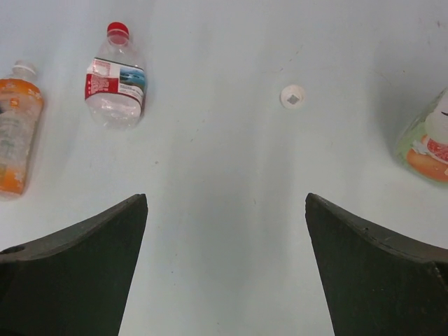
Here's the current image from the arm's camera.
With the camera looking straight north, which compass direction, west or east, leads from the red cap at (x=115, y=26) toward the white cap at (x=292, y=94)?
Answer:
east
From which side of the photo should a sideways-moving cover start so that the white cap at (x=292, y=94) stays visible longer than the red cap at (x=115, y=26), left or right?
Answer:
left
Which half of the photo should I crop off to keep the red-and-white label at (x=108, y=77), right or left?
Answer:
right
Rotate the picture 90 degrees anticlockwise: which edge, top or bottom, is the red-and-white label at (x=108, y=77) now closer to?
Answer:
bottom
